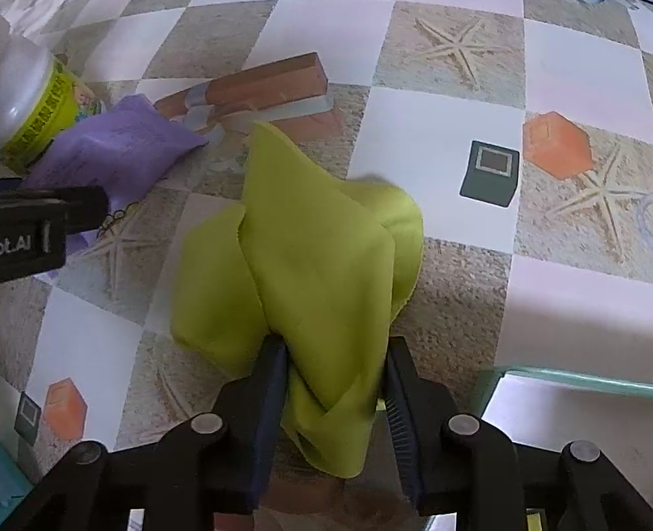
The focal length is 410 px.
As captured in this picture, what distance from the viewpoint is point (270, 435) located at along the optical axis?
0.276 ft

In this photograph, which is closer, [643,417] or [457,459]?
[457,459]

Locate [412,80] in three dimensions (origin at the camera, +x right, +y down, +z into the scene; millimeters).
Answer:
(37, -79, 160)

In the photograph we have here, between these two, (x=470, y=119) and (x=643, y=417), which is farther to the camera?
(x=470, y=119)

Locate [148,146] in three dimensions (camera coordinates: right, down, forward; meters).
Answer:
(-0.078, -0.051, 0.160)

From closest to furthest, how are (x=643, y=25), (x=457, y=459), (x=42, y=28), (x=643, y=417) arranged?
(x=457, y=459) → (x=643, y=417) → (x=643, y=25) → (x=42, y=28)

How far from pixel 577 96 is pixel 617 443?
141mm

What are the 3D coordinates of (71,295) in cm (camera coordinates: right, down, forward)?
(-12.2, 1.6, 16.8)

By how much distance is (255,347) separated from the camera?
12.2cm

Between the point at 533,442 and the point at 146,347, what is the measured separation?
0.487 ft

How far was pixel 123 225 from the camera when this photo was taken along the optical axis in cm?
17.2

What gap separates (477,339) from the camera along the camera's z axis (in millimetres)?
129

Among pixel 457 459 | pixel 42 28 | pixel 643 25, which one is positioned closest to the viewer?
pixel 457 459

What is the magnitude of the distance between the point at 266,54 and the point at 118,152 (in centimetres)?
8.7

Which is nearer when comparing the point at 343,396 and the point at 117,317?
the point at 343,396

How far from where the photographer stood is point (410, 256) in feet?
0.44

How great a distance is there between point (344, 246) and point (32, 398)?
17.6 cm

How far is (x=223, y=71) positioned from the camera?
0.18 meters

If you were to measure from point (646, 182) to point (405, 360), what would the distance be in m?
0.13

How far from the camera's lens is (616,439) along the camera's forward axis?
0.345ft

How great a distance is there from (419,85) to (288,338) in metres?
0.12

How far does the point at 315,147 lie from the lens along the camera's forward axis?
0.526 feet

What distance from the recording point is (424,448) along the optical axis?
7.4 cm
